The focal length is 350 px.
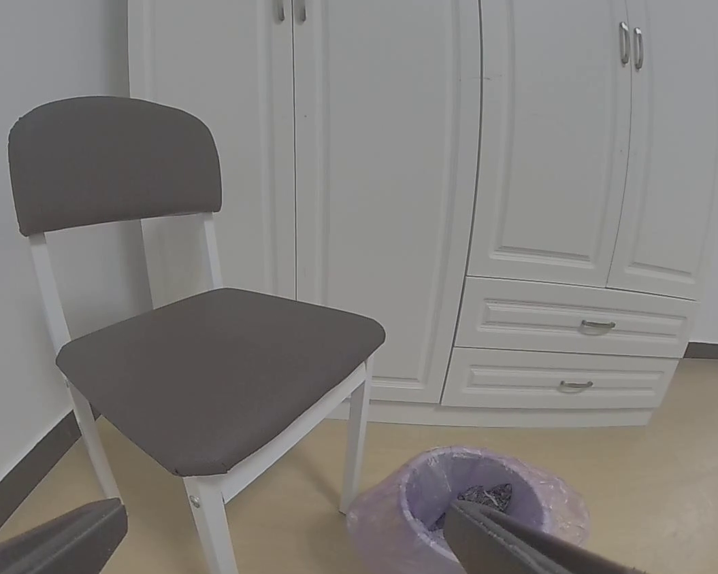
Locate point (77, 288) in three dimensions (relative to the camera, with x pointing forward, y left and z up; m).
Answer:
(0.764, 0.752, 0.016)

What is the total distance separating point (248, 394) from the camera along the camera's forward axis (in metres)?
0.34

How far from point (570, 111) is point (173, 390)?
949mm

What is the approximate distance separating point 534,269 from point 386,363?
1.421 ft

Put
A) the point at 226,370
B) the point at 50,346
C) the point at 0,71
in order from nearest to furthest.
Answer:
the point at 226,370
the point at 0,71
the point at 50,346

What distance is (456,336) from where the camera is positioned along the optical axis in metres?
0.89

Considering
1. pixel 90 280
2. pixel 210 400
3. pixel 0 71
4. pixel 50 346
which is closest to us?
pixel 210 400

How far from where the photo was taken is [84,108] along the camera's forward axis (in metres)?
0.40

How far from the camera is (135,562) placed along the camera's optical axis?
17.64 inches

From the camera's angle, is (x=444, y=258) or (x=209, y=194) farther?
(x=444, y=258)

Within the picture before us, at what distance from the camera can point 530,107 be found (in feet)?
2.41

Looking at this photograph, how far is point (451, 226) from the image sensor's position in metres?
0.81

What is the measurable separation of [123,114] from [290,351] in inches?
18.28

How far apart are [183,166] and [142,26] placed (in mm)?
450

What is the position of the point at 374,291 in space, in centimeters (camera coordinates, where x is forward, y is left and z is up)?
(85.1, -3.8, -1.0)

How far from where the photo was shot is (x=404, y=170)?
0.77 m

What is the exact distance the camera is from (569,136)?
0.76 metres

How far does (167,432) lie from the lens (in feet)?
0.86

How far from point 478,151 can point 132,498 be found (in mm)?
1089

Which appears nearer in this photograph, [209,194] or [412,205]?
[209,194]

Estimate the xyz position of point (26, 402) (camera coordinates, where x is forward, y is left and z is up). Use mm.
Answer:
(553, 756, -252)

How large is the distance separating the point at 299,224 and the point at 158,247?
36.7cm
